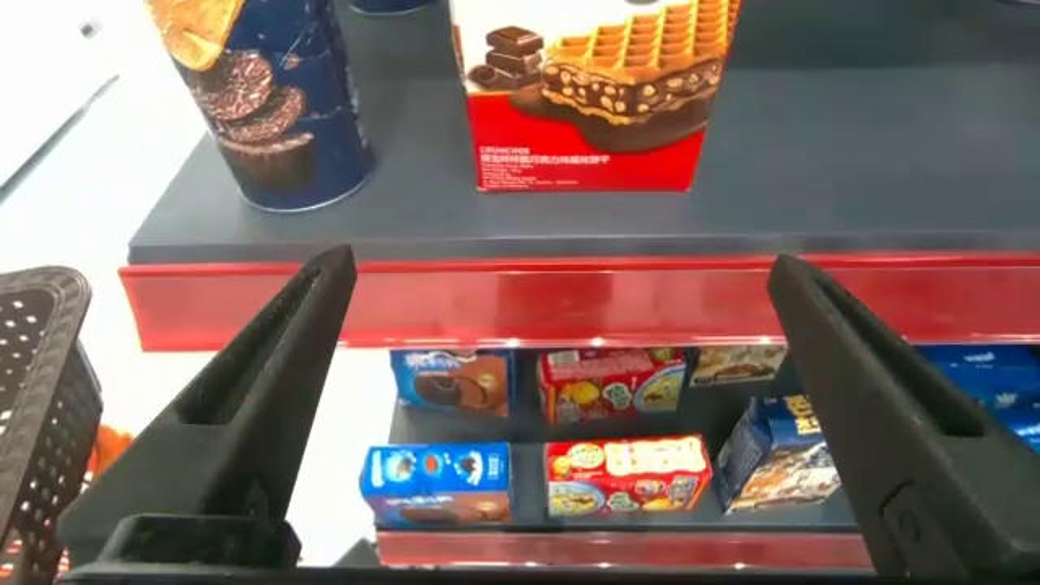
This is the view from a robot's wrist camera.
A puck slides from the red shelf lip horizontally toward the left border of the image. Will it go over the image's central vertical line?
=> Yes
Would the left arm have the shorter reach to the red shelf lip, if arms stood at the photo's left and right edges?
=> No
